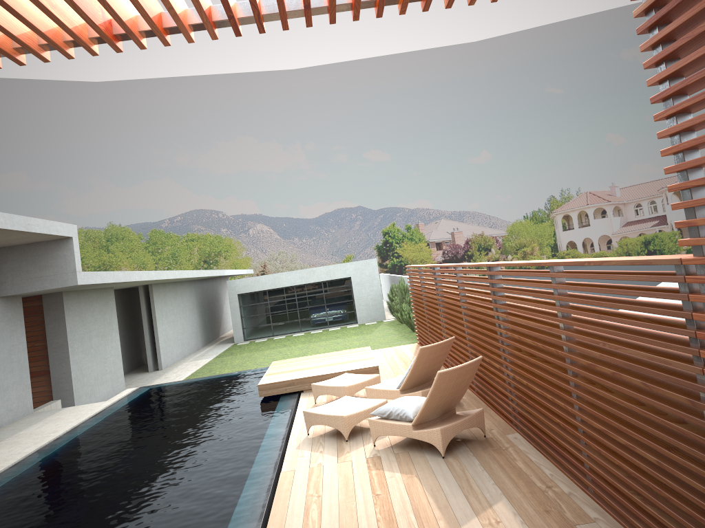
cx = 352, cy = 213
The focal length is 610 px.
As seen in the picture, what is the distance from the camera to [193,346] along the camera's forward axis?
2571 cm

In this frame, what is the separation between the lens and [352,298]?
27.4m

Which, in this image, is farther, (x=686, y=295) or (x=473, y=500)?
(x=473, y=500)

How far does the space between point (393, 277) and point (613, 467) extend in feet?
90.9

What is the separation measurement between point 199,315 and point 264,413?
19580 mm

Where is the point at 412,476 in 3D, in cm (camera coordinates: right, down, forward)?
(54, 235, 543)

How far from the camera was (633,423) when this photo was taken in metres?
3.57

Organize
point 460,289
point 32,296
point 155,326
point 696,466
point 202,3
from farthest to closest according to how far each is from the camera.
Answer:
point 155,326, point 32,296, point 460,289, point 696,466, point 202,3

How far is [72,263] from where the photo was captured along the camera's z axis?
1154 centimetres

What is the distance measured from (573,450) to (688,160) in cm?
280

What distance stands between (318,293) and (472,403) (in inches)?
788

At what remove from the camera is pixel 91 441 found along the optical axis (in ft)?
28.9

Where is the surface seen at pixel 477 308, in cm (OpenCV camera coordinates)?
(147, 113, 717)

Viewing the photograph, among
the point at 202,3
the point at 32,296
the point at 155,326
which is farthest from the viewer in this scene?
the point at 155,326

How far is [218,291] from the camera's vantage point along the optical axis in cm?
3289

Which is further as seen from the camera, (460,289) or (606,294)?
(606,294)

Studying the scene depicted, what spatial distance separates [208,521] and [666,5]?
5.00 meters

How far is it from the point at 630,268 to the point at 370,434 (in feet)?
132

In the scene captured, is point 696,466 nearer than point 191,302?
Yes

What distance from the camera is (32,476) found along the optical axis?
7.41 meters

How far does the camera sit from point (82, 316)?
49.4 feet

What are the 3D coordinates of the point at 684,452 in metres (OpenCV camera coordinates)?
(1.73, 1.25, 3.18)

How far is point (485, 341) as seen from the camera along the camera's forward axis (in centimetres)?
730
